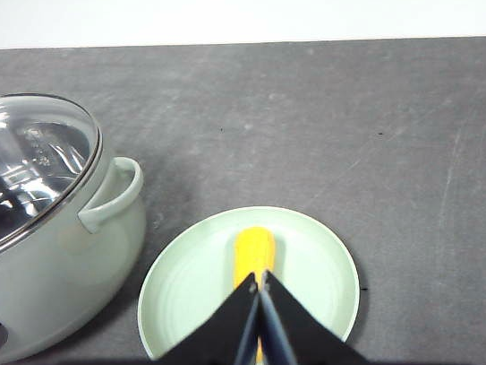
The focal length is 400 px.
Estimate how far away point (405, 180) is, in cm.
46.7
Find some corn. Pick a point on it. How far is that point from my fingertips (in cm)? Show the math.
Where the fingertips would meet: at (260, 282), depth ≈ 13.4 cm
Corn: at (255, 250), depth ≈ 37.3 cm
Ahead = object depth - fingertip depth = 37.3 - 13.4 = 23.9 cm
Right of the fingertips ≈ -0.5 cm
Down from the fingertips ≈ 1.7 cm
Distance = √(ahead² + right² + down²) = √(23.9² + (-0.5)² + 1.7²) = 24.0 cm
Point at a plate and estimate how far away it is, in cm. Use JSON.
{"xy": [182, 291], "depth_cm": 39.4}
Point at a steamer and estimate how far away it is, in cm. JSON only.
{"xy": [29, 250], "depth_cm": 29.6}
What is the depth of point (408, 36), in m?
0.71
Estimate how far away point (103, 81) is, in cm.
75.2
